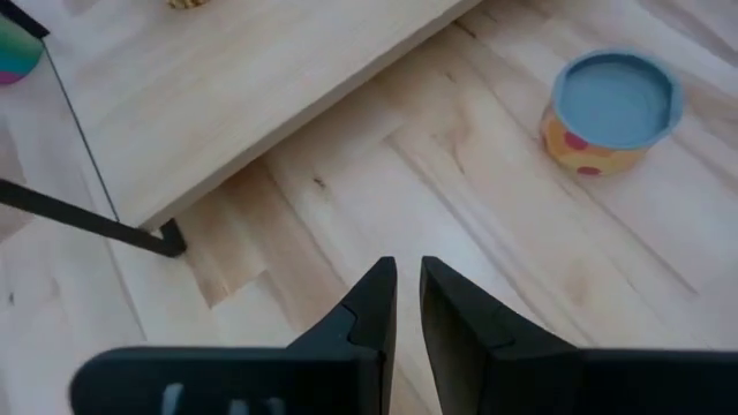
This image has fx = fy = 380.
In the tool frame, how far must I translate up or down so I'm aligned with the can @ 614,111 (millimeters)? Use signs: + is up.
34
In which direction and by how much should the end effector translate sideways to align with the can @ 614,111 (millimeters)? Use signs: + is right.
122
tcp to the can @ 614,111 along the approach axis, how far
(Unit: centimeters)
11.5
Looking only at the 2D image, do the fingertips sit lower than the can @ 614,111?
yes
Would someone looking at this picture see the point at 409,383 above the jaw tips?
no
